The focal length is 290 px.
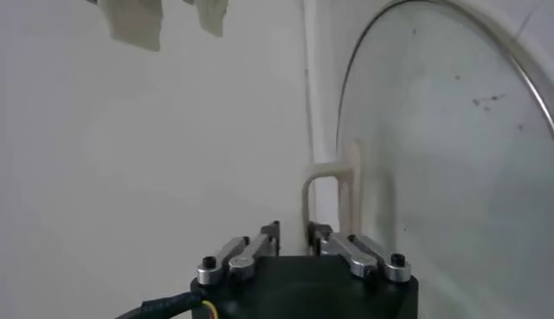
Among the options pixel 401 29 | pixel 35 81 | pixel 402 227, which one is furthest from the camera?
pixel 35 81

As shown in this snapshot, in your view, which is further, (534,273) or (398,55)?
(398,55)

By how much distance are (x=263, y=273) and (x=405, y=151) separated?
11.4cm

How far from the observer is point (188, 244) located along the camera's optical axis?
61.8 centimetres

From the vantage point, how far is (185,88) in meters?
0.55

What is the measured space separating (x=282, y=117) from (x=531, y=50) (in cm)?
48.6

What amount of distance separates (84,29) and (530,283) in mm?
678

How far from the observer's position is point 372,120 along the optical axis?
0.752 ft

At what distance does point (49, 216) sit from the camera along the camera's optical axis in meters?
0.59

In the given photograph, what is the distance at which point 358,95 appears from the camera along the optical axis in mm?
256

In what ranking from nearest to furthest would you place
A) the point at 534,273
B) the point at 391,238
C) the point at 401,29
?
the point at 534,273, the point at 401,29, the point at 391,238

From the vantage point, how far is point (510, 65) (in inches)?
3.95

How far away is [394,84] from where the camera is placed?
185 mm

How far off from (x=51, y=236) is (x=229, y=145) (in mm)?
430

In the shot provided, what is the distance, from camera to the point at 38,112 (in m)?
0.55

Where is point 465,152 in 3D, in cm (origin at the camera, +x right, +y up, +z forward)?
(8.3, 0.5, 12.7)

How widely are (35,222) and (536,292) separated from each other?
78.3 centimetres

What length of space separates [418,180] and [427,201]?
13 millimetres

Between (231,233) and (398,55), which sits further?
(231,233)

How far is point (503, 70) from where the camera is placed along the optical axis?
10.3 centimetres

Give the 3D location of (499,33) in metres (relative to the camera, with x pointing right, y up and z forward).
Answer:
(0.081, 0.047, 0.103)

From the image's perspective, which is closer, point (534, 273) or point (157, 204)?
point (534, 273)

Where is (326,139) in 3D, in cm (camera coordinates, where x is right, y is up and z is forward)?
(7.2, 3.4, 43.6)
